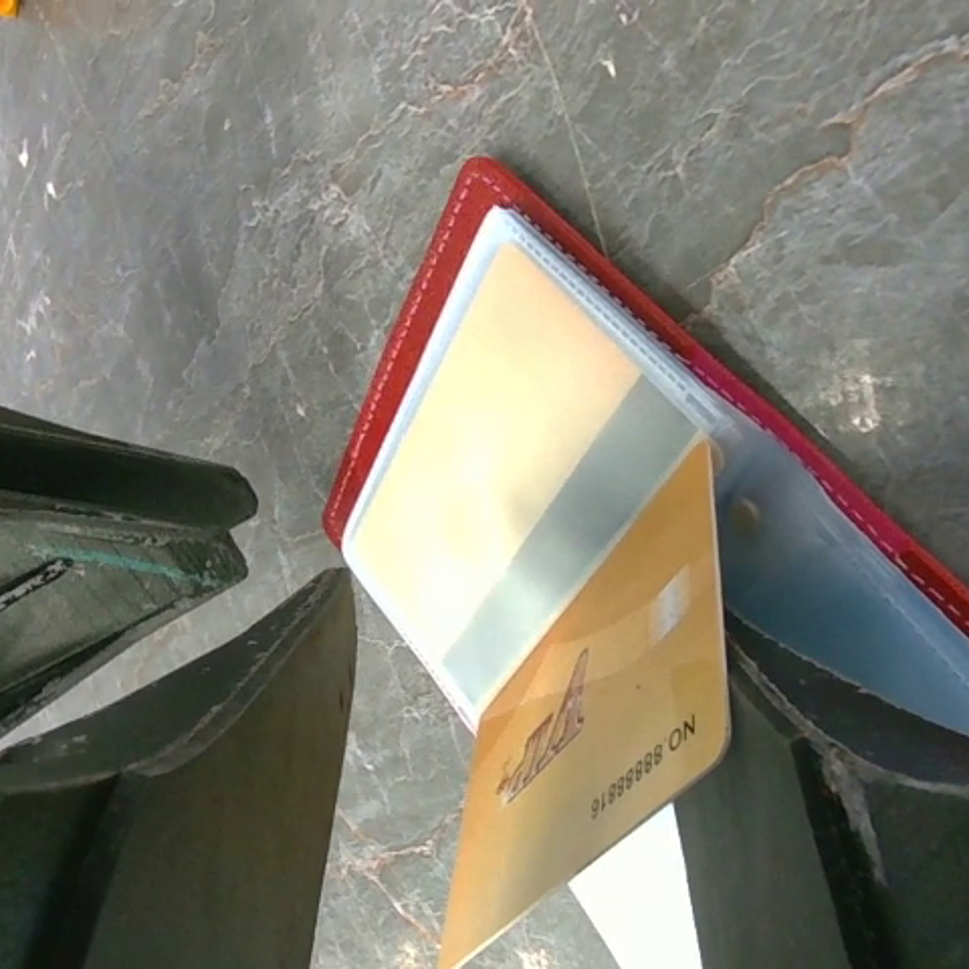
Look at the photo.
**Is the tan credit card @ (x=602, y=731) less than 3.1 inches away from the gripper tips or not?**
yep

**does the gripper's pointing line pass within 0.6 inches of the red card holder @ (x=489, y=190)**
nope

**How far ahead along the tool axis is the red card holder from the TCP, in inches?**
2.6 inches

